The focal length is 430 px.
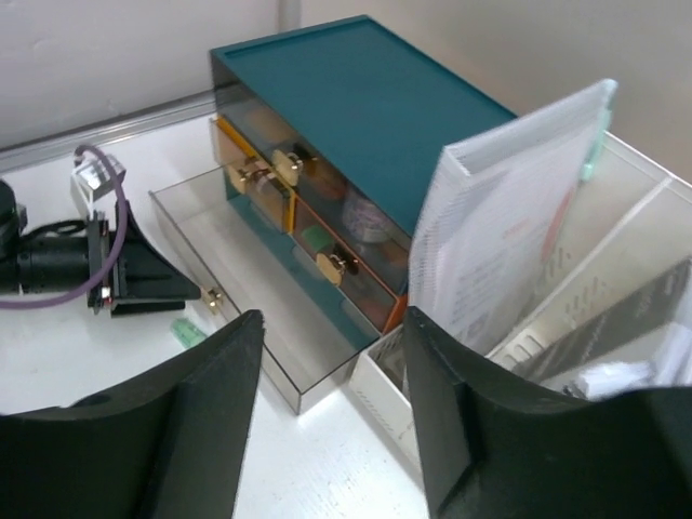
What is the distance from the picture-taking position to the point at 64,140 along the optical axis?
26.29 inches

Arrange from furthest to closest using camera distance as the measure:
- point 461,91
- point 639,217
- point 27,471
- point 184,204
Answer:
point 184,204 > point 461,91 > point 639,217 > point 27,471

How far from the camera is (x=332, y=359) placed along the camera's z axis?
512 millimetres

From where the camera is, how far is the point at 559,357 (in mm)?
422

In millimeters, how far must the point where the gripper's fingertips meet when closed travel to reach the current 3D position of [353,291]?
302

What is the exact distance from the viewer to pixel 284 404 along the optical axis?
1.548 feet

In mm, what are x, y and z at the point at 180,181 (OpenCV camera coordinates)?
(-258, -125, 654)

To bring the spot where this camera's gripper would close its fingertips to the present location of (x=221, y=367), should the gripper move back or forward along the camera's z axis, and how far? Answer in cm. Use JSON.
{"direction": "back", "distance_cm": 4.4}

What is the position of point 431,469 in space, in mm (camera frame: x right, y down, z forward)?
(22, 55, 112)

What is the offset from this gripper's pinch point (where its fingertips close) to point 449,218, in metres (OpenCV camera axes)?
(0.075, -0.050, 0.147)

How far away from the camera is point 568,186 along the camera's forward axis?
1.320 ft

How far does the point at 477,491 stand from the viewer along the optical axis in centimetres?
7.3

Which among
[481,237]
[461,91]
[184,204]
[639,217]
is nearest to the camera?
[481,237]

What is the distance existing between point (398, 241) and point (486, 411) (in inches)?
11.54

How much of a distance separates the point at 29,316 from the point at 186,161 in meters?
0.314

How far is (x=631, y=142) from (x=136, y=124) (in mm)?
720

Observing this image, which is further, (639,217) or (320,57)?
(320,57)

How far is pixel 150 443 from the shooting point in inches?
2.72

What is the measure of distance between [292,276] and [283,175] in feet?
0.602

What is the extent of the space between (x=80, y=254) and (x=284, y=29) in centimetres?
68.3

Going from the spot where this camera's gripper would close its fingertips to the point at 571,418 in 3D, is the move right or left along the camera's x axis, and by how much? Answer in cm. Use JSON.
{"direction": "right", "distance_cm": 2.7}

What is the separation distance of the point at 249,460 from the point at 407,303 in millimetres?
228

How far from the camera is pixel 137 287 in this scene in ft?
1.356

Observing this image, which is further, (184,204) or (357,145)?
(184,204)

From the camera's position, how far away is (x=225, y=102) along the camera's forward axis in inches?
19.21

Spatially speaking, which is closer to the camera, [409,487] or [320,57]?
[409,487]

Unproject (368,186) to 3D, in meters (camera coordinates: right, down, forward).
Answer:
(0.017, -0.065, 0.364)
